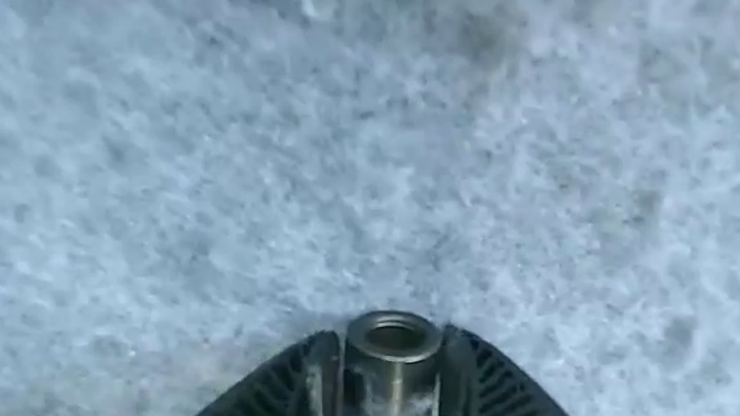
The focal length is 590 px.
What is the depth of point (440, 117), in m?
0.10
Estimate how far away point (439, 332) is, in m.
0.11
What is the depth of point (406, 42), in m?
0.10
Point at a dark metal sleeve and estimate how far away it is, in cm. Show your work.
Location: (389, 373)
Endpoints: (344, 402), (431, 412)
Apparent span = sqrt((431 - 344)**2 + (412 - 402)**2) = 88 px
Actual span ~ 1.6 cm
Depth = focal length * actual span / apparent span = 590 * 1.6 / 88 = 10.7 cm
